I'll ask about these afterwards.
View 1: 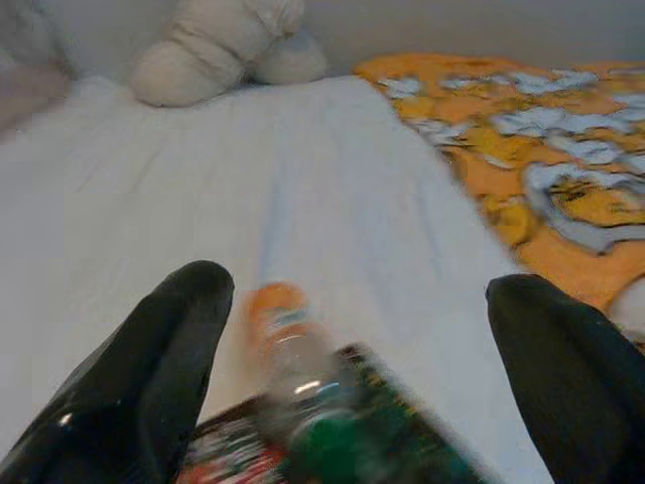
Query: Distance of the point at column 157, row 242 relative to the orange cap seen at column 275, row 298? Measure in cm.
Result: I get 20.3 cm.
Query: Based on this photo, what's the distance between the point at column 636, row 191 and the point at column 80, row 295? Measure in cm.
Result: roughly 69.1 cm
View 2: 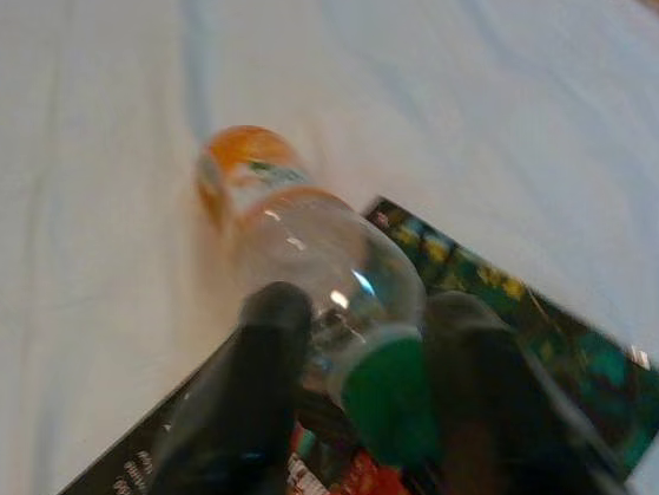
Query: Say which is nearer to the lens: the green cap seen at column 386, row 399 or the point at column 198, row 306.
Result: That would be the green cap seen at column 386, row 399.
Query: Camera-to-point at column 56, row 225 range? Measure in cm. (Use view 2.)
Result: It's roughly 28.4 cm from the lens.
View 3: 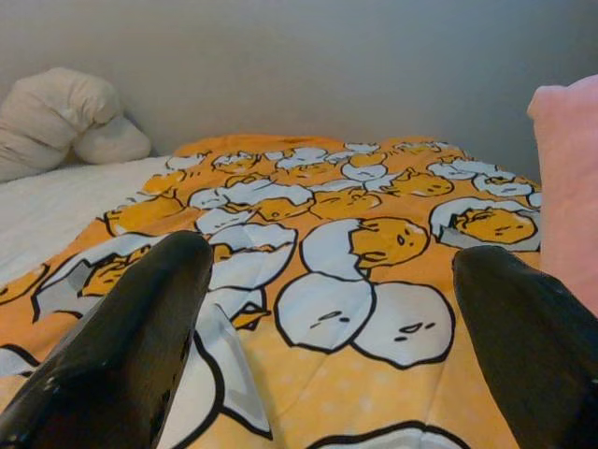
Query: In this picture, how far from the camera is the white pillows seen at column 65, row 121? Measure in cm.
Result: Somewhere near 100.6 cm.
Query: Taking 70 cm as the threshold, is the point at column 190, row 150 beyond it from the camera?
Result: yes
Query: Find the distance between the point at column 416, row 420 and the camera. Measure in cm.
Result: Depth: 25.5 cm.
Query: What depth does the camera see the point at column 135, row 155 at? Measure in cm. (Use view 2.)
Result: 30.3 cm.
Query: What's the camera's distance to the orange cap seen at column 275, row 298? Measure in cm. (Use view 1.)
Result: Its depth is about 34.3 cm.
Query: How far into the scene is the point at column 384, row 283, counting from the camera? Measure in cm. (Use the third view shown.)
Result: Its depth is about 43.0 cm.
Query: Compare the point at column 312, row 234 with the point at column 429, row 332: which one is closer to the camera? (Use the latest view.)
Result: It looks like the point at column 429, row 332 is nearer.
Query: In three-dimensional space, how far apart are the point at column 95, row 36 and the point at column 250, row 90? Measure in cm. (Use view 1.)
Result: Estimated: 42.8 cm.
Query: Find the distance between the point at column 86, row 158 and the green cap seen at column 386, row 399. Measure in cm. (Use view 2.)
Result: Around 28.4 cm.
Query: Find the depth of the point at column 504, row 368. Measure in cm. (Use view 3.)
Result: 7.7 cm or so.
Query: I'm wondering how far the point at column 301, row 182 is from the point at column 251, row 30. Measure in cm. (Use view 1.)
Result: The distance is about 51.5 cm.
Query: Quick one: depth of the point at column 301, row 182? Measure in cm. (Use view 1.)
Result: Somewhere near 58.5 cm.
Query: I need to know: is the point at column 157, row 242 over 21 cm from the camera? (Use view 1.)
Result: yes
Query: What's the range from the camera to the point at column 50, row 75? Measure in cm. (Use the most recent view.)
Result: About 100.5 cm from the camera.
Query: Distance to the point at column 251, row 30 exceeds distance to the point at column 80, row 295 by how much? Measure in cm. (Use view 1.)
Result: The point at column 251, row 30 is farther by 50.0 cm.
